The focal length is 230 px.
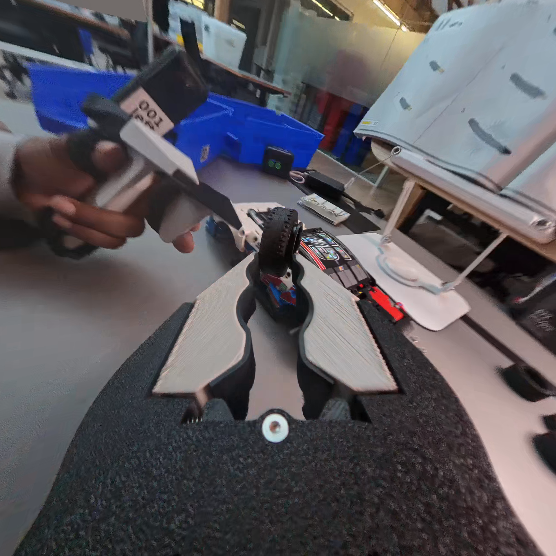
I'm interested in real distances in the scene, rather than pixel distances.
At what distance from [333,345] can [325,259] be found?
0.573 feet

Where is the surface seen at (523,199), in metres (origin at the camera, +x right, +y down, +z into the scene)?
(0.255, -0.081, 0.242)

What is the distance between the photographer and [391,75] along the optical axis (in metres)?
3.496

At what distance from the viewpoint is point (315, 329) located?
82 mm

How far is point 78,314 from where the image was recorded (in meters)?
0.191

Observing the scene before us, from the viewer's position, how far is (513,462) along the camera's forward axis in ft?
0.714

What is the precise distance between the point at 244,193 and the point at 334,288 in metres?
0.417

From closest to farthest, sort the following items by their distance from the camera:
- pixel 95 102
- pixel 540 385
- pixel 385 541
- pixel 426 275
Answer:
pixel 385 541 < pixel 95 102 < pixel 540 385 < pixel 426 275

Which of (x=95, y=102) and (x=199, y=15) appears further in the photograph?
(x=199, y=15)

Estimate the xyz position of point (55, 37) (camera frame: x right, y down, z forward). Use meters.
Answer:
(-1.907, -2.061, 2.002)

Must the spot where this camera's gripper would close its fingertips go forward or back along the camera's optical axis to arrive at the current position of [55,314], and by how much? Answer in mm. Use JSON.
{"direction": "forward", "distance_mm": 33}

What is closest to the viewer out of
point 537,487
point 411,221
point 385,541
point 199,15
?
point 385,541

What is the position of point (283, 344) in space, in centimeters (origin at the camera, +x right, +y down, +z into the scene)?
(0.6, 6.7, 23.3)

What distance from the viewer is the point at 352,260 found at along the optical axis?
263mm

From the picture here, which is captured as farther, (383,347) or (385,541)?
(383,347)

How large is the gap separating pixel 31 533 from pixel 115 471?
1.5cm

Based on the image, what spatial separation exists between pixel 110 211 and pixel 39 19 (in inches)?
125.63

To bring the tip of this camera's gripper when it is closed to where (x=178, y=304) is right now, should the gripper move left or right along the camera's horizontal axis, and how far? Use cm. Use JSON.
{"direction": "left", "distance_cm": 9.8}

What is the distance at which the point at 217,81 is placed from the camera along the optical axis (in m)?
2.975

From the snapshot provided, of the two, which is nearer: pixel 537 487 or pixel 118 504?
pixel 118 504

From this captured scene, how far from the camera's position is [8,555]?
0.104m

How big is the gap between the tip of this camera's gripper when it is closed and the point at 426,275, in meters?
0.400

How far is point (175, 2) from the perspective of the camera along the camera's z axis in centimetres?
411.2

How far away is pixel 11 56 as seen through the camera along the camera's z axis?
2185 mm

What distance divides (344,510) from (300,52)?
20.978ft

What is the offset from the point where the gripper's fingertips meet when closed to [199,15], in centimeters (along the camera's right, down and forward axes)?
(-131.5, -437.2, 375.0)

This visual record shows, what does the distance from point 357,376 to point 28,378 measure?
0.206 m
